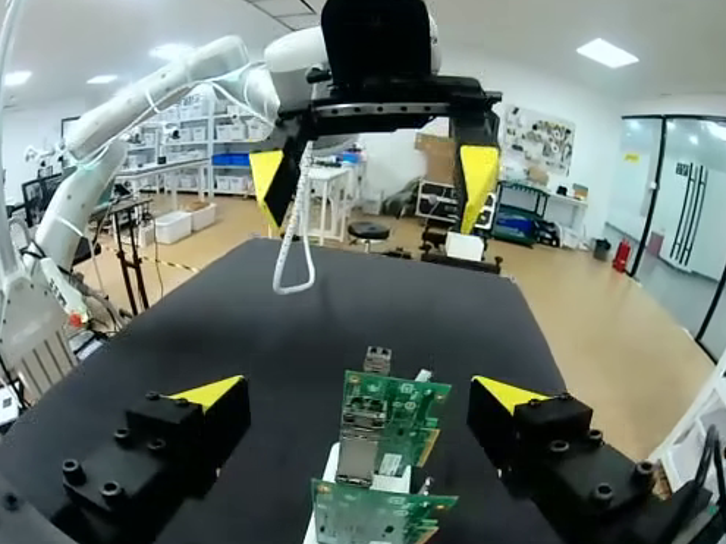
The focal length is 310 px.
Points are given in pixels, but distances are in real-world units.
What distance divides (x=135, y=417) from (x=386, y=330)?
1.408 ft

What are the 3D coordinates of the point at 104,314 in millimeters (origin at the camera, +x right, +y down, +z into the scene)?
(-1686, 275, 1490)

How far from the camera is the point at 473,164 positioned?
127mm

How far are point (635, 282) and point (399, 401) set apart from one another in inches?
171.00

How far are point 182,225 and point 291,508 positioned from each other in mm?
3151

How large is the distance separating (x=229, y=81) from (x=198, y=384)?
1.856ft

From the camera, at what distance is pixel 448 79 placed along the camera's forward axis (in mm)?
162

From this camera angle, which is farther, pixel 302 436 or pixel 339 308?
pixel 339 308

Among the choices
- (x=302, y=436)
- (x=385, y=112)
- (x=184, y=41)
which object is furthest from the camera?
(x=184, y=41)

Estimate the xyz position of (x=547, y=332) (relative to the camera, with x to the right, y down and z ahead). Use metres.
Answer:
(1.253, 0.410, 1.816)

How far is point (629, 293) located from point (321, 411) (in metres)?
3.690

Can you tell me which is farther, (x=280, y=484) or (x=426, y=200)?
(x=426, y=200)

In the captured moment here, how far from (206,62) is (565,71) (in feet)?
15.374

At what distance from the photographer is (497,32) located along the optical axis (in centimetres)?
289.1

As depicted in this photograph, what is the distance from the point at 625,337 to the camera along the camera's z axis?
5.691ft

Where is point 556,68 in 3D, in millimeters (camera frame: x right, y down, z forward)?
(2683, -2867, 2998)

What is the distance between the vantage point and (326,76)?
0.223 meters

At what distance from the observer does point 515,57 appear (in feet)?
10.163

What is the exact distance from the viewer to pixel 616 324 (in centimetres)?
190.2

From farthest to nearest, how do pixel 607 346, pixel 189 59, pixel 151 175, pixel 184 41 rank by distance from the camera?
pixel 184 41 > pixel 151 175 > pixel 607 346 > pixel 189 59

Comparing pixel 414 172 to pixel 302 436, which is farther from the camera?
pixel 414 172

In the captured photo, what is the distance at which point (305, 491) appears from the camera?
0.225 meters

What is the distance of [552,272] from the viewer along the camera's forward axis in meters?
2.800
